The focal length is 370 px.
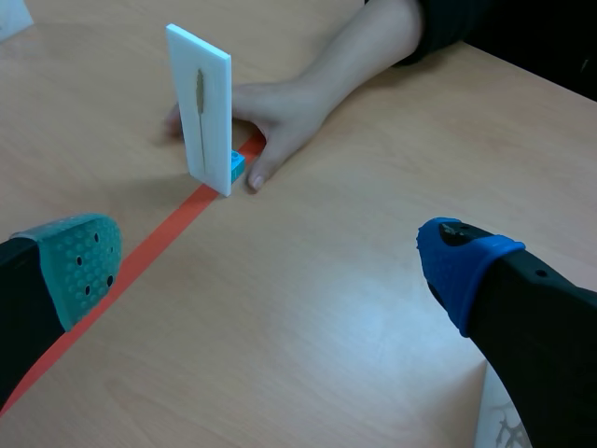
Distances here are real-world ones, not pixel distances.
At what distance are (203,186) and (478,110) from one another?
1.204 ft

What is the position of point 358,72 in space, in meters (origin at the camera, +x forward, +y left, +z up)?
(0.392, -0.058, 0.161)

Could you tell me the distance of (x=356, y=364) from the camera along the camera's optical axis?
11.62 inches

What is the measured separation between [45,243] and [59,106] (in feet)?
1.249

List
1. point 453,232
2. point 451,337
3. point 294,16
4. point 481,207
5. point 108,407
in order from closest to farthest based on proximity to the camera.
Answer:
1. point 453,232
2. point 108,407
3. point 451,337
4. point 481,207
5. point 294,16

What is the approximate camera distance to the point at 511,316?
0.252 ft

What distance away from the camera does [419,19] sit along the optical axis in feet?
1.332

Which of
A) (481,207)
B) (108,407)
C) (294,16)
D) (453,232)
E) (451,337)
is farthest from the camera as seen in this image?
(294,16)

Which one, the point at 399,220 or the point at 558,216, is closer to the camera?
the point at 399,220

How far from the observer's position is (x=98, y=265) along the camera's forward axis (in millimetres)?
104

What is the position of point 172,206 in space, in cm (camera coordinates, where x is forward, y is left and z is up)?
(34.1, 12.4, 1.4)

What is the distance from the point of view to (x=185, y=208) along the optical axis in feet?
1.123

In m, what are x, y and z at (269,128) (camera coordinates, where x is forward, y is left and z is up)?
(0.362, 0.035, 0.093)

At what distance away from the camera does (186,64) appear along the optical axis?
0.253 meters

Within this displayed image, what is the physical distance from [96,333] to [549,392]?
298mm

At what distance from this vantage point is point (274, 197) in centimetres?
36.3

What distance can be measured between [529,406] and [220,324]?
0.830 feet

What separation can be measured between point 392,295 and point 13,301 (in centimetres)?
29.3

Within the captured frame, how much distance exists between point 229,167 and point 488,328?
270 millimetres

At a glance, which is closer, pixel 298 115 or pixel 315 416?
pixel 315 416

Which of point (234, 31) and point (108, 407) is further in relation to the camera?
point (234, 31)

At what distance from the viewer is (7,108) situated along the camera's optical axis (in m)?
0.372

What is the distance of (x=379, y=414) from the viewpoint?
10.98 inches
